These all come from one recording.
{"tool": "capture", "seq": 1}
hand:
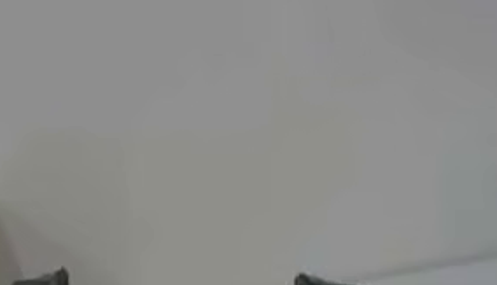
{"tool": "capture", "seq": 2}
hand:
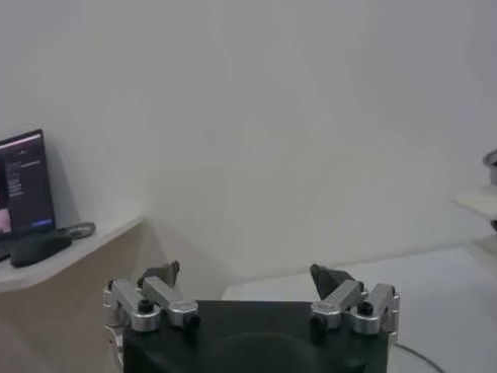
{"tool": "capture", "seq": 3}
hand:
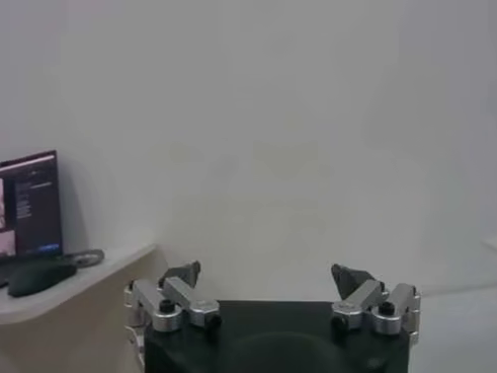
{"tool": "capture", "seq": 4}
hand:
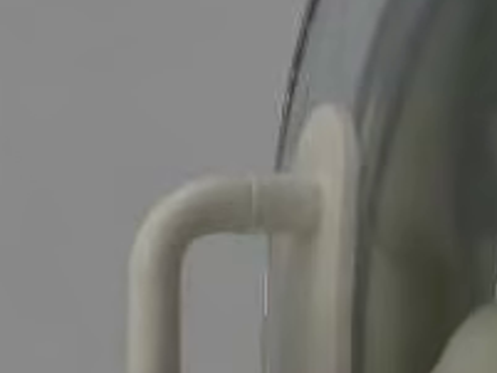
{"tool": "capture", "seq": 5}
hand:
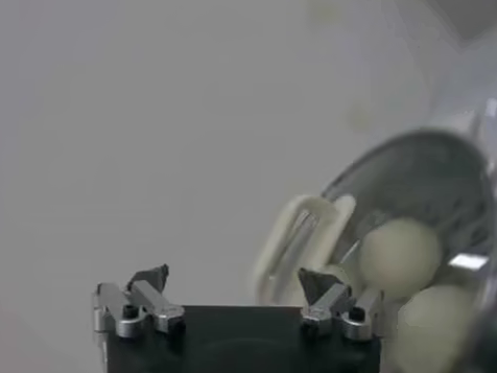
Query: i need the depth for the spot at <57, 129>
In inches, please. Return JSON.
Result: {"answer_in": 23.5}
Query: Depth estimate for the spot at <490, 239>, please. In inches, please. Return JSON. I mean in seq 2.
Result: {"answer_in": 14.8}
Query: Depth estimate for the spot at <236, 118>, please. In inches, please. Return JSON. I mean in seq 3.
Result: {"answer_in": 28.1}
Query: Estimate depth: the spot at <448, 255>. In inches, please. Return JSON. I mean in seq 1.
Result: {"answer_in": 29.3}
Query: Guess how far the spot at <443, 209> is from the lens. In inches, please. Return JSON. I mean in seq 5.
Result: {"answer_in": 12.5}
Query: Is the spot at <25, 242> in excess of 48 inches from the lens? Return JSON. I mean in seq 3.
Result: {"answer": false}
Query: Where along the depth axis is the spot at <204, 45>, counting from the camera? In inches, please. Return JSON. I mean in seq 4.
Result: {"answer_in": 22.3}
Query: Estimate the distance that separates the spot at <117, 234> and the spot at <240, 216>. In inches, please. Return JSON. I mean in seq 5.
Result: {"answer_in": 9.1}
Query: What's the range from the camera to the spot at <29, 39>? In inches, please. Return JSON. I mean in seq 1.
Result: {"answer_in": 28.3}
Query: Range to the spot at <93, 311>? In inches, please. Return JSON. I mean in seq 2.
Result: {"answer_in": 34.1}
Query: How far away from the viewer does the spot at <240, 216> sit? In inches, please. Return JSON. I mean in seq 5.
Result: {"answer_in": 26.0}
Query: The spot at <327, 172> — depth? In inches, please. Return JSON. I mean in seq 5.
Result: {"answer_in": 27.5}
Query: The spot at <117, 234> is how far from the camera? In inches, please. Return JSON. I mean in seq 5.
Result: {"answer_in": 23.8}
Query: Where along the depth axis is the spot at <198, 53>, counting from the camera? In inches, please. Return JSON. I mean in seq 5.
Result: {"answer_in": 26.1}
